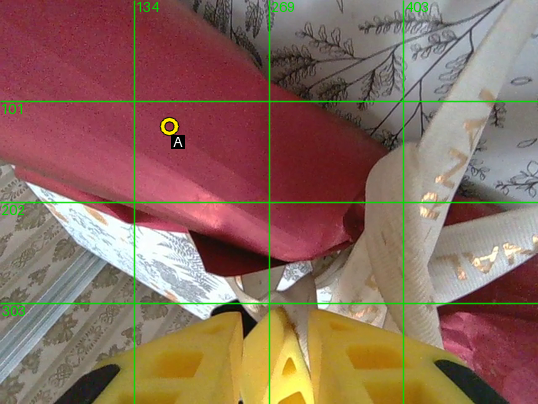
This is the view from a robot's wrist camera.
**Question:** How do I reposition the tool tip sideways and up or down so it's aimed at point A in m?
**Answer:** 0.030 m to the left; 0.052 m up

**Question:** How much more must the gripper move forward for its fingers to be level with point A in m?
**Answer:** roughly 0.023 m

